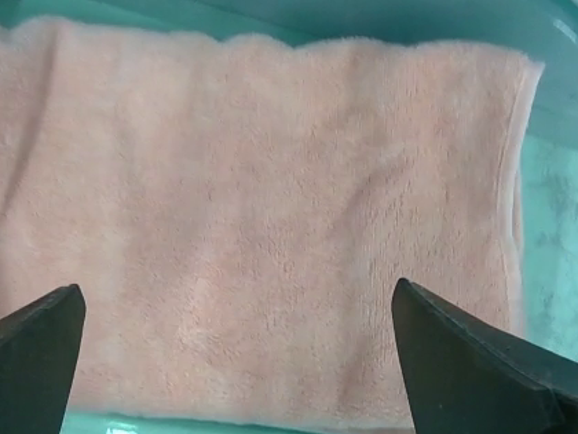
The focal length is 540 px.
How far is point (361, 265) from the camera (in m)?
0.247
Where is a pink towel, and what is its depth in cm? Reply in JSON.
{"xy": [236, 194], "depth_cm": 25.6}
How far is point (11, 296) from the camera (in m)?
0.242
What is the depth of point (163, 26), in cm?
28.9
